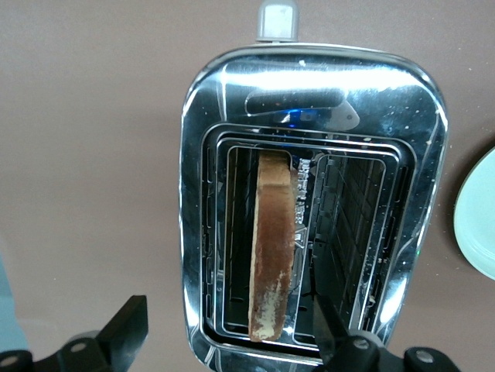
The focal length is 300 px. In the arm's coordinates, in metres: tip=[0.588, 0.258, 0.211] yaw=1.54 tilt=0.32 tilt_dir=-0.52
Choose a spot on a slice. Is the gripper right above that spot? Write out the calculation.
Slice: at (272, 256)
Where the gripper would land: (249, 241)
Gap right in the picture ≈ 0.023 m
Gap up in the picture ≈ 0.038 m (as if seen from straight overhead; perspective puts the point's pixel below the landing spot)
Picture right, in the arm's axes = (cos(yaw), sin(yaw)) = (cos(1.54), sin(1.54)) = (0.031, 1.000)
Picture up, in the arm's axes = (-sin(yaw), cos(yaw)) = (-1.000, 0.031)
Move = gap right · picture right + gap up · picture up = 0.023 · (0.031, 1.000) + 0.038 · (-1.000, 0.031) = (-0.037, 0.024) m
Target = tip + move = (0.588, 0.258) + (-0.037, 0.024) = (0.551, 0.282) m
Length of the move = √((-0.037)² + 0.024²) = 0.044 m
Lined up (within 0.02 m)? 0.044 ≥ 0.02, so no
